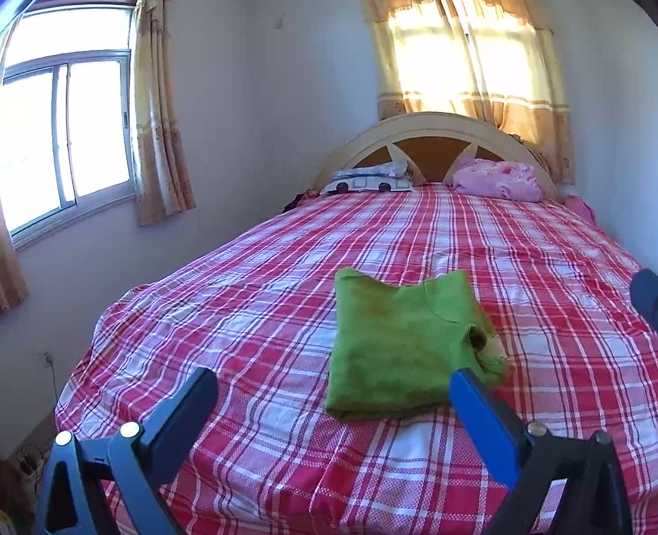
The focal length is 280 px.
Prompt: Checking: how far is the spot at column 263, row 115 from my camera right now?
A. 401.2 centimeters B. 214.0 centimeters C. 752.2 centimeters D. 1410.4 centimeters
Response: B.

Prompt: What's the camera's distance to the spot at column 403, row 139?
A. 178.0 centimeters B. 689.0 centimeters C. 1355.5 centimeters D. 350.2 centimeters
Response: A.

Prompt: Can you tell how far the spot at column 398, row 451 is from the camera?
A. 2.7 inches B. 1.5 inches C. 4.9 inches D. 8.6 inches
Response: D.

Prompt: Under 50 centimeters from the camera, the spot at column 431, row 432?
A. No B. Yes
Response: B.

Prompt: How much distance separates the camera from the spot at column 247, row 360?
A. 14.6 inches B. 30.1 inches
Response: A.

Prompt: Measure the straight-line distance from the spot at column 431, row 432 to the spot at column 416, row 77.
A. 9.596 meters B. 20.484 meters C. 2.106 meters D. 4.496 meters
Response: C.

